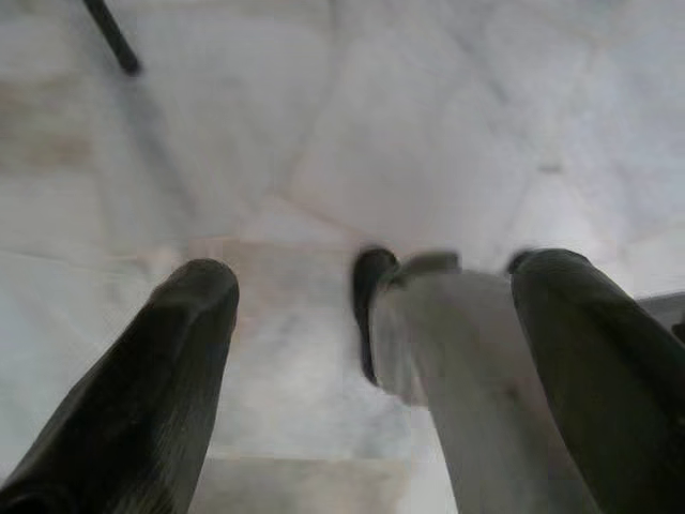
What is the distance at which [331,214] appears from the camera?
1.910 ft

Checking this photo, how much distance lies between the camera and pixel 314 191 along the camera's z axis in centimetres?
57.7

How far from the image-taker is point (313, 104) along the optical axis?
0.56 m

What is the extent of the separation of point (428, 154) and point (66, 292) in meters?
0.51

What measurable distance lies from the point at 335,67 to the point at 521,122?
25.7 centimetres

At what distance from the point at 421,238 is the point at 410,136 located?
0.444 feet

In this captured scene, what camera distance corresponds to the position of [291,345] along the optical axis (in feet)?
1.97

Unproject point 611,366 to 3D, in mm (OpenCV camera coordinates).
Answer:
(41, 17, 67)

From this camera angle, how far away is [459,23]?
558 millimetres

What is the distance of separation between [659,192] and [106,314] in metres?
0.78

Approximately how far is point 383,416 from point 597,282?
57.9 centimetres

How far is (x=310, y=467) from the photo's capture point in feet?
2.04

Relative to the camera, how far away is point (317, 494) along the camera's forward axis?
2.062 ft

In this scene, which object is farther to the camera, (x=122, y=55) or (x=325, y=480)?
(x=325, y=480)

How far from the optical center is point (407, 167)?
578 millimetres

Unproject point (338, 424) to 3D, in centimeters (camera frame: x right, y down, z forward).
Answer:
(-1.0, 23.8, 61.5)

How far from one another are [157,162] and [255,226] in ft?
0.48

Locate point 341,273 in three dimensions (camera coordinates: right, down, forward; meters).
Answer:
(-0.006, 0.024, 0.591)

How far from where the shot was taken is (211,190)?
56.8 centimetres
